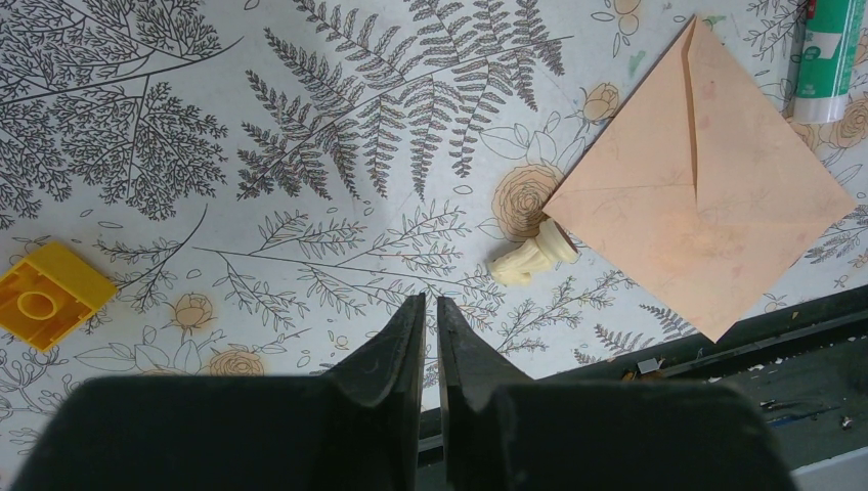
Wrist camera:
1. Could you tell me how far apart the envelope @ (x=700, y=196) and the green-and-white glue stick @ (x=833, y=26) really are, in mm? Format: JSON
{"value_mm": 90}
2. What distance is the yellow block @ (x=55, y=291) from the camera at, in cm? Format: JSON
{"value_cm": 17.7}
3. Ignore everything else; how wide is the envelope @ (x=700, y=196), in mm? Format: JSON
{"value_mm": 112}
